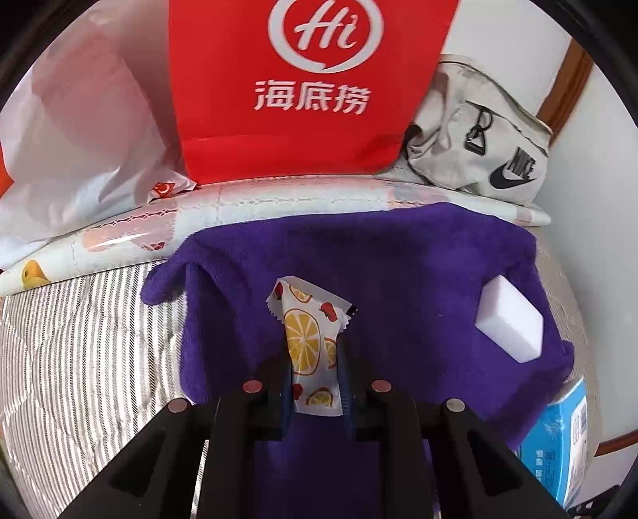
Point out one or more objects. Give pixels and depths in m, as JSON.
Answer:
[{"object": "purple towel", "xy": [399, 280], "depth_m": 0.190}, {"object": "fruit-print packet", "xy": [307, 339], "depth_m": 0.107}]

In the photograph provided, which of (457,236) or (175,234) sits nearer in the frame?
(175,234)

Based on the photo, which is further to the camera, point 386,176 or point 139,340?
point 386,176

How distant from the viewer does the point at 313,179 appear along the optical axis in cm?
19.7

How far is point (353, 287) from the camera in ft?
0.582

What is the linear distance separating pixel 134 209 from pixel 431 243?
25.4cm

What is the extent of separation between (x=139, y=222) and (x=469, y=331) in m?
0.276

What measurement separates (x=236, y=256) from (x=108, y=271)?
12.1 cm

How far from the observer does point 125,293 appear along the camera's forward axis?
145 millimetres

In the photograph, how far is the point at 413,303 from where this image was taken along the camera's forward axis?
0.184 meters

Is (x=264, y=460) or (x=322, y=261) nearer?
(x=264, y=460)

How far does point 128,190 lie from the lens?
141 mm

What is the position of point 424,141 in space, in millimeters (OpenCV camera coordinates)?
(132, -164, 242)

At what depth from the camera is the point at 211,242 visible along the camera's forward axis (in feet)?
0.454

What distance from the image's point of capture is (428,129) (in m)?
0.223

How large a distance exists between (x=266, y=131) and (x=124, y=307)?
0.594ft

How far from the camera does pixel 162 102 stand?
14.0cm

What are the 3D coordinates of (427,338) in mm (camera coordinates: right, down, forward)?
(86, 47, 171)
